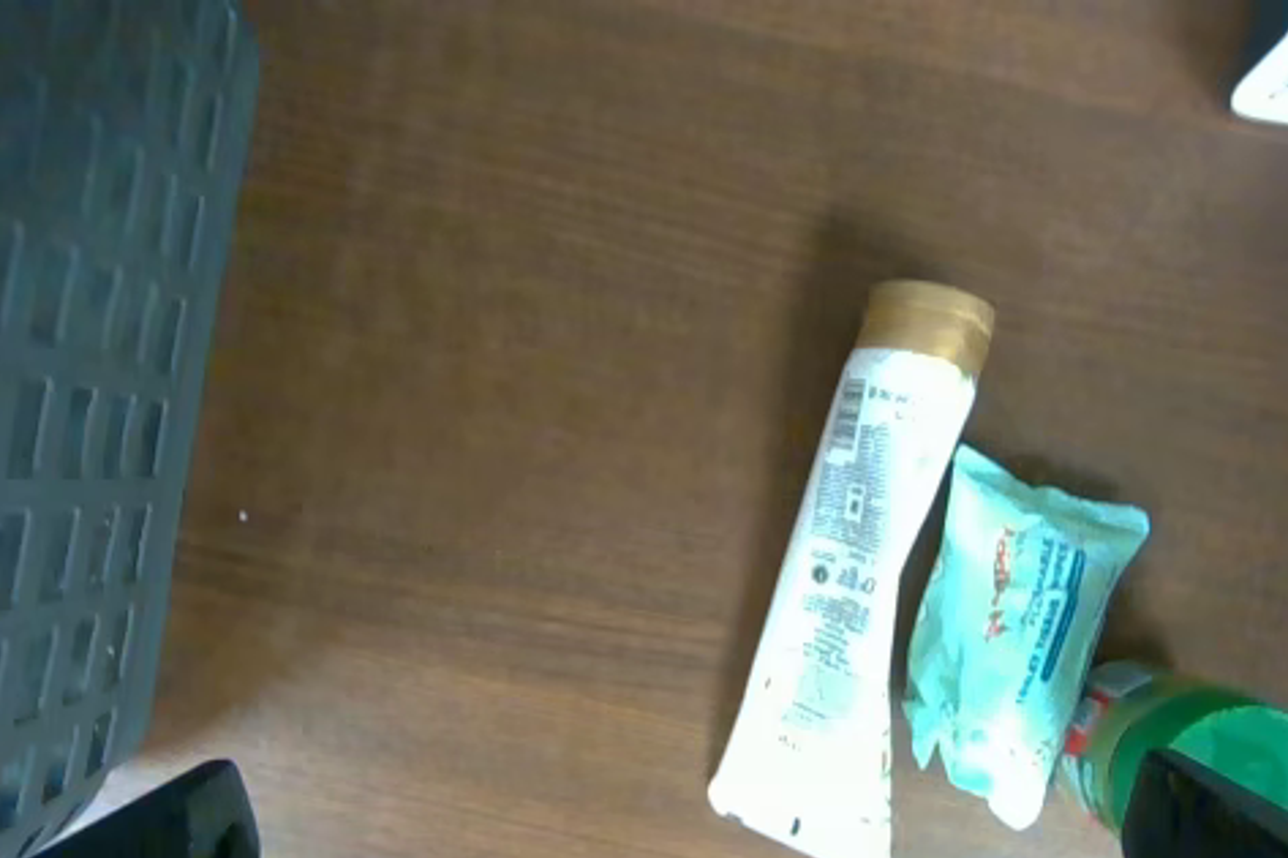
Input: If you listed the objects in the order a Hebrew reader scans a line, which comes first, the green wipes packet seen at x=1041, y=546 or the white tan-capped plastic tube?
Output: the green wipes packet
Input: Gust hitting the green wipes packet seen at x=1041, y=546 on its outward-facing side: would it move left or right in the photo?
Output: left
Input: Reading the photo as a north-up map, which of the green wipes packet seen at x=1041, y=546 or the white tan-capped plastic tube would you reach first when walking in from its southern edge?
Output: the white tan-capped plastic tube
